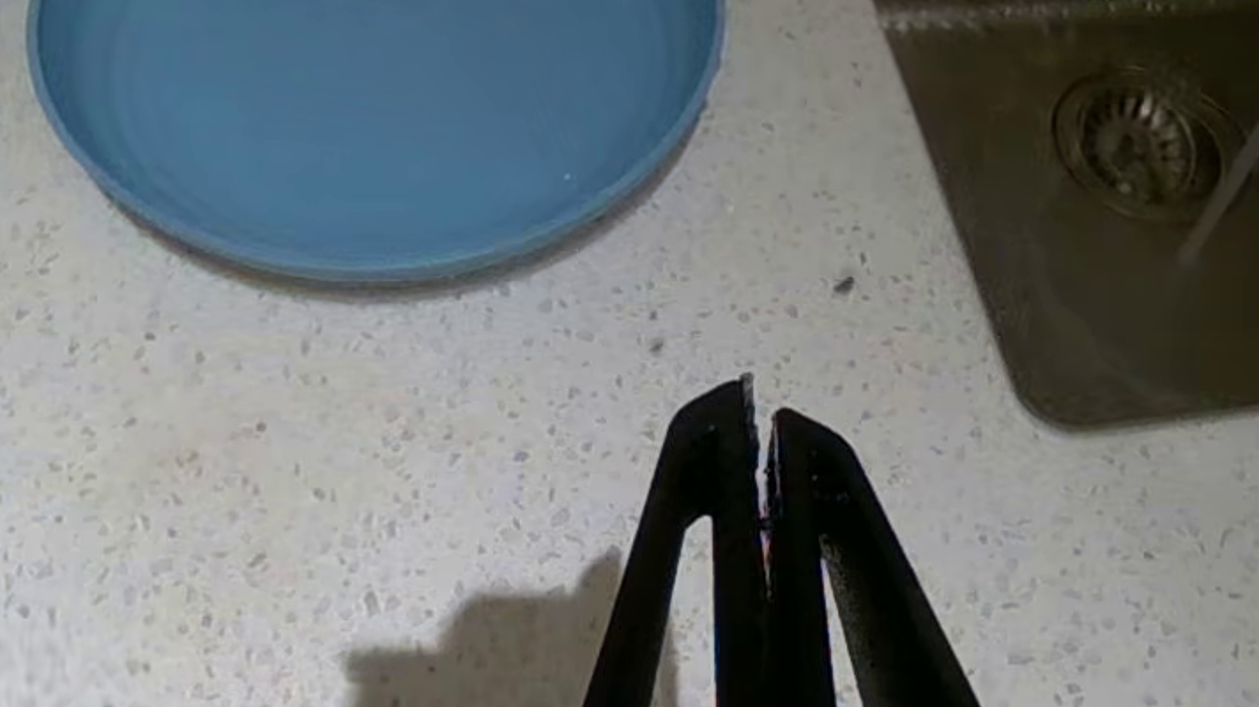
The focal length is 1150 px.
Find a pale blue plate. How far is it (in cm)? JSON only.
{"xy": [379, 18], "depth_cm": 36.9}
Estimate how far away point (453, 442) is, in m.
0.31
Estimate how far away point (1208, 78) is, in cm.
69.9
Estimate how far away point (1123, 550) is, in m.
0.30
